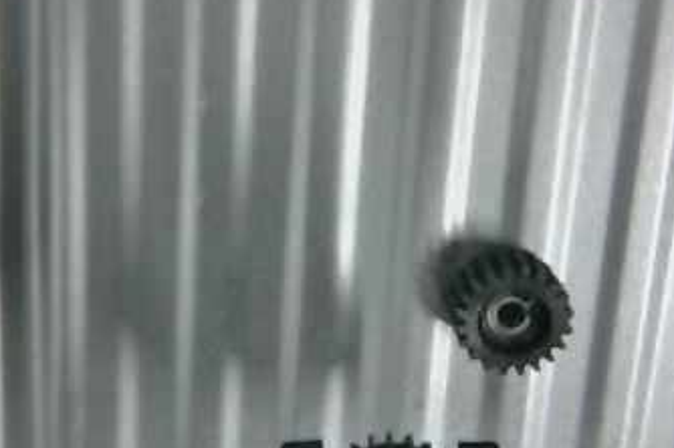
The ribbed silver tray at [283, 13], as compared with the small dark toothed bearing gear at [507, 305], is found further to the left in the image.
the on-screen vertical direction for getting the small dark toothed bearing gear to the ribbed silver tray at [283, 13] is up
